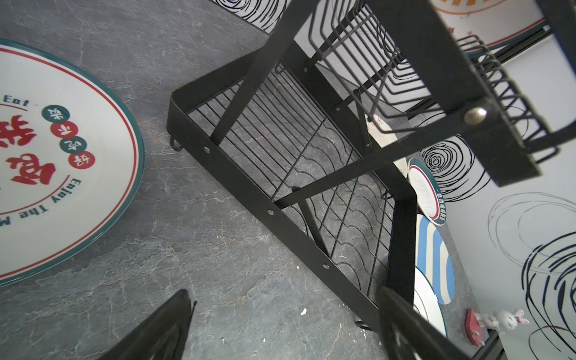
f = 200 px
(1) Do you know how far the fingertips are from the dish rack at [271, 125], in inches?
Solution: 11.7
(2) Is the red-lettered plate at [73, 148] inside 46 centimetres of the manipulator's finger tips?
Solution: yes
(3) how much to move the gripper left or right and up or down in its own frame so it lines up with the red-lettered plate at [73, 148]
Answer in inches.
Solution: 8.0 to the left; 1.1 up
